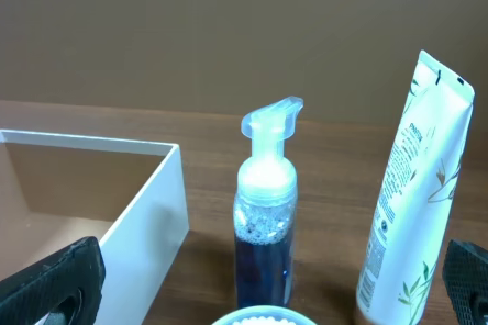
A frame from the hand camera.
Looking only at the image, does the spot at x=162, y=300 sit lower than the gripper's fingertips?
yes
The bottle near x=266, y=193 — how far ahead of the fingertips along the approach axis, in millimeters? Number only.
129
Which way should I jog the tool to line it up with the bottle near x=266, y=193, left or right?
left
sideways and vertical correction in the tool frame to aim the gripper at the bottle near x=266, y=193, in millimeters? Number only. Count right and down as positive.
-12, 70
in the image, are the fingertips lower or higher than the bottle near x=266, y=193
lower
